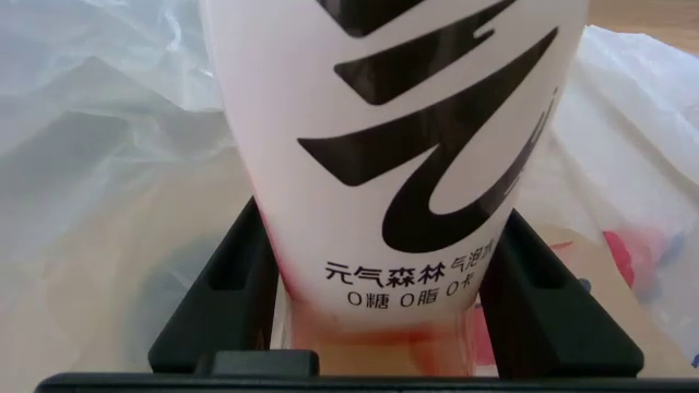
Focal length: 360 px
Input: Looking at this photo, what's the depth of point (624, 18) (mm)?
Output: 264 mm
Input: quick q: point (687, 40) under 150 mm from the cam?
Output: no
Input: how far is point (687, 40) from point (624, 18) in real life
Report lengths in mm.
Output: 45 mm
